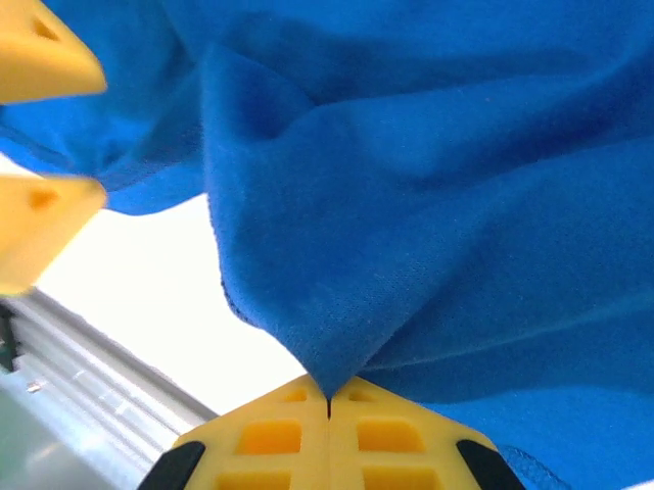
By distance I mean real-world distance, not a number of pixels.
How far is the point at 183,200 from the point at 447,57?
0.385 ft

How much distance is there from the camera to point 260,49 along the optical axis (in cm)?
13.0

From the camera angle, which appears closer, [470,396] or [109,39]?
[470,396]

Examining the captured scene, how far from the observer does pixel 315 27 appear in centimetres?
12.0

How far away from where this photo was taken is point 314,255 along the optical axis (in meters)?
0.100

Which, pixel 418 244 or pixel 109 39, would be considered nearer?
pixel 418 244

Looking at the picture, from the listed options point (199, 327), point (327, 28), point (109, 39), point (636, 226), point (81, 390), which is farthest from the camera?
point (81, 390)

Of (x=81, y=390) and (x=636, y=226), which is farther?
(x=81, y=390)

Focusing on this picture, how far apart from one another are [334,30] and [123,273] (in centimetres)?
17.0

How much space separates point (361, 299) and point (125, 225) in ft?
0.519

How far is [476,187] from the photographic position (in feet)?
0.340

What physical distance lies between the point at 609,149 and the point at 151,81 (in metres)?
0.149

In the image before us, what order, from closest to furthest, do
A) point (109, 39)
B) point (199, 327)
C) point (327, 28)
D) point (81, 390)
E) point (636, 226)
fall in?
point (636, 226) → point (327, 28) → point (109, 39) → point (199, 327) → point (81, 390)

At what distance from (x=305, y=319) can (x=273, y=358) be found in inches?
3.93

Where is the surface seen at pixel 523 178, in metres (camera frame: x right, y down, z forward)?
(0.050, -0.017, 0.099)

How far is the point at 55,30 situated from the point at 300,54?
0.221 ft

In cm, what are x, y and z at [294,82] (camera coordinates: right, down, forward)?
(-0.9, -5.3, 12.9)

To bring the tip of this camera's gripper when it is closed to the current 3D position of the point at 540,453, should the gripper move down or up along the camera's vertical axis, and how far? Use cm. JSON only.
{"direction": "down", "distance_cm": 3.1}

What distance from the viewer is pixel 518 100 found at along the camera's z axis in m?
0.097

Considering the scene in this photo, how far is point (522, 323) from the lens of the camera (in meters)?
0.103

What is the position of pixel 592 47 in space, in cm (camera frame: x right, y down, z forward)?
(6.1, -4.5, 9.1)

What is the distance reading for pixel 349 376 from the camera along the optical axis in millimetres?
85

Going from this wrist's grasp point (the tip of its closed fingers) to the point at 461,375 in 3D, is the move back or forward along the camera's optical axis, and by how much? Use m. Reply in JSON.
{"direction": "forward", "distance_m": 0.029}

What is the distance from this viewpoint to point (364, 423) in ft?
0.230

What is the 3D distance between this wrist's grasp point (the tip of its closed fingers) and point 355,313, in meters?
0.021

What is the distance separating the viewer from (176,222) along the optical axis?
183 mm

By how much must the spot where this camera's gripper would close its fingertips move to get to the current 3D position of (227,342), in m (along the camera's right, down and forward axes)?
(-0.047, 0.011, 0.099)
